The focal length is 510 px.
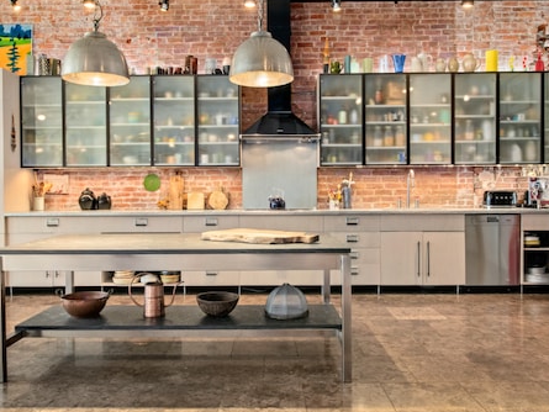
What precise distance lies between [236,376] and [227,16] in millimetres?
5093

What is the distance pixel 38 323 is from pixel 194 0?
4.92 m

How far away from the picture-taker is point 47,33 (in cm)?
696

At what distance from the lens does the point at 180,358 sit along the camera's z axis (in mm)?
3863

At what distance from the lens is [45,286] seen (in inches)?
249

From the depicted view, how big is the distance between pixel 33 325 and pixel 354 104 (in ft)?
15.0

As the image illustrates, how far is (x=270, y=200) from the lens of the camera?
21.5 ft

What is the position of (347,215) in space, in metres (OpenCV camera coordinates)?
(0.89, 0.11, 6.13)

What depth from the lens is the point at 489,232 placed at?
6106 millimetres

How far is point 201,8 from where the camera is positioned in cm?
689

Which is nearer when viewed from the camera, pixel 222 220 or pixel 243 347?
pixel 243 347

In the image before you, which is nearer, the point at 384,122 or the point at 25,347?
the point at 25,347

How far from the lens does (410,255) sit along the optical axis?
6.13 meters

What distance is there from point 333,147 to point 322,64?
3.89 ft

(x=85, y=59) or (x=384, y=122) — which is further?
(x=384, y=122)

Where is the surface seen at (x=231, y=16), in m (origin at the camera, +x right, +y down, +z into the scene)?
(-0.59, -2.60, 6.89)

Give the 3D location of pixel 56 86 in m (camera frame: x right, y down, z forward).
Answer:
(-2.84, -1.55, 6.61)

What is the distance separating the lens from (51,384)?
11.1ft

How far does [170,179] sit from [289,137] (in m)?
1.71

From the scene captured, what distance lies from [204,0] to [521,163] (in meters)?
4.75

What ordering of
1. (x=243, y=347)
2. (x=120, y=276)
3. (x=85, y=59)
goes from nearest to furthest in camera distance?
(x=85, y=59)
(x=243, y=347)
(x=120, y=276)

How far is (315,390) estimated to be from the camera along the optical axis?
3222 mm

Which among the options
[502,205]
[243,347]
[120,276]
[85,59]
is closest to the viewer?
[85,59]
